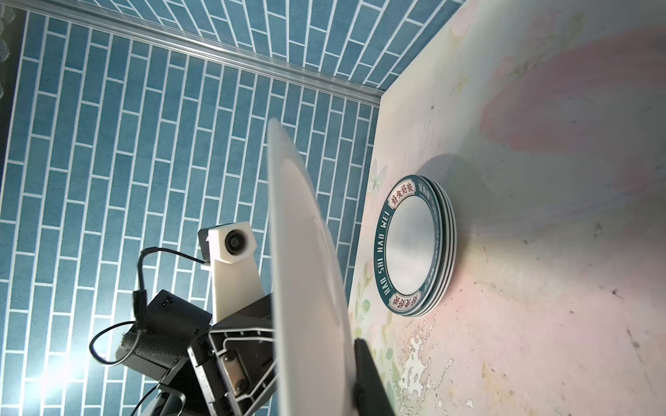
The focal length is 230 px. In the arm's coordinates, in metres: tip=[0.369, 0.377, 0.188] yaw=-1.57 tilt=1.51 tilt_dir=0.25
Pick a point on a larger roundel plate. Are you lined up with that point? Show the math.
Larger roundel plate: at (408, 234)
Spot straight below the gripper: (641, 382)
Offset right in the picture ≈ -0.116 m
Offset up in the picture ≈ 0.207 m
Picture right, in the arm's axes = (cos(yaw), sin(yaw)) = (cos(-1.57), sin(-1.57)) = (0.001, -1.000)
Picture up, in the arm's axes = (-sin(yaw), cos(yaw)) = (1.000, 0.001)
Move = offset right × picture right + offset up × picture up = -0.116 × (0.001, -1.000) + 0.207 × (1.000, 0.001) = (0.207, 0.116) m
Target = tip + move = (0.369, 0.377) + (0.207, 0.116) = (0.576, 0.493) m
Distance to move = √(0.207² + 0.116²) = 0.237 m
Lined up (within 0.02 m)? 0.237 ≥ 0.02, so no
